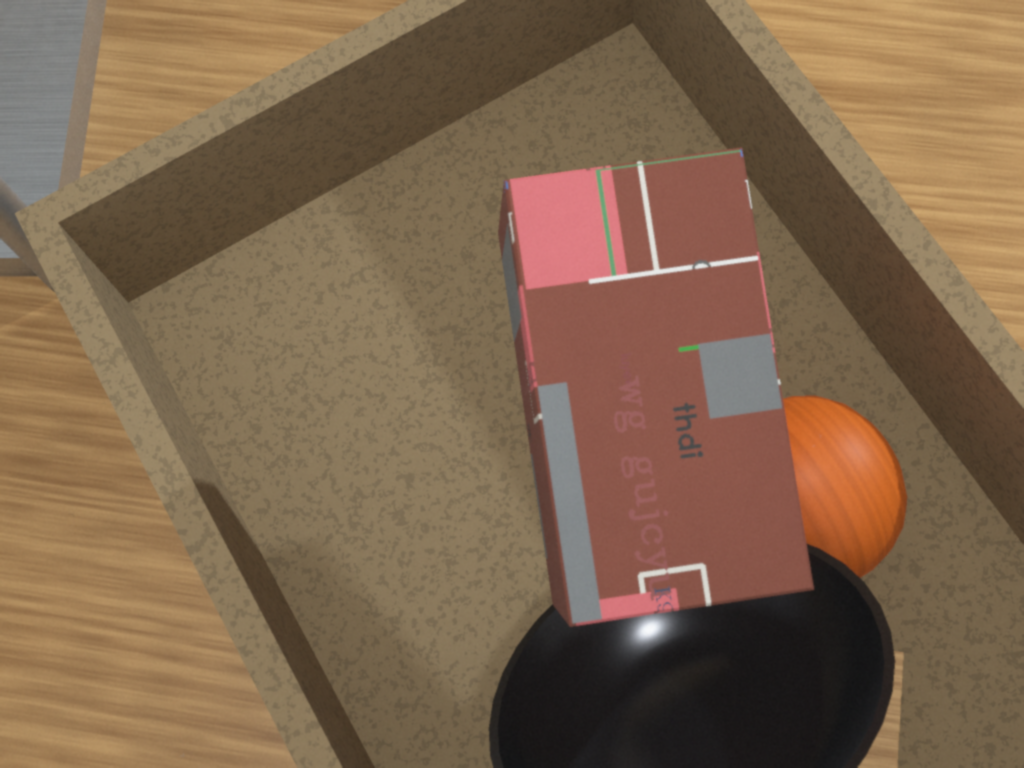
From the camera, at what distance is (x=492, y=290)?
1.740 ft

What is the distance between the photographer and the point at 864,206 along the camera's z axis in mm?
453

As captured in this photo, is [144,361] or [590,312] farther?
[144,361]

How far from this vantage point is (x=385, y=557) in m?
0.498

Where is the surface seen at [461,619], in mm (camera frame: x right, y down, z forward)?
(-18, 85, 488)

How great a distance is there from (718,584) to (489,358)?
183mm

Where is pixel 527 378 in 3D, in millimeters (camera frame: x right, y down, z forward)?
(4, -2, 393)

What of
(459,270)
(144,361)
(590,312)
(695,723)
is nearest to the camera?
(590,312)

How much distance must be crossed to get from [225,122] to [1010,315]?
300mm

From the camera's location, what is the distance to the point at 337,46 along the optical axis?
48.8 cm

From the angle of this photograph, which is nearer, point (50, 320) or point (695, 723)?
point (695, 723)

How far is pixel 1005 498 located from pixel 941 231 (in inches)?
4.44

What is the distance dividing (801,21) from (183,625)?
13.62 inches

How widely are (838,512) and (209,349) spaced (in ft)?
0.821

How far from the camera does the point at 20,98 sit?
0.559 m

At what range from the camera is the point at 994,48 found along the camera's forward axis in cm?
55.3

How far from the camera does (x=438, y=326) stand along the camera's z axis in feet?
1.729

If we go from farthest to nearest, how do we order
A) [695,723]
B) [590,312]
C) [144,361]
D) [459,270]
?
[459,270]
[144,361]
[695,723]
[590,312]

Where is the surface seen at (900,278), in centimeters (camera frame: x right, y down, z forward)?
(13.1, -3.6, 45.7)

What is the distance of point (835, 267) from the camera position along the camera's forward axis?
0.505 metres

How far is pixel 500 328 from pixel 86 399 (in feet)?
0.540

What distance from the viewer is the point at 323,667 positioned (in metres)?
0.486

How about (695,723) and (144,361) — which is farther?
(144,361)
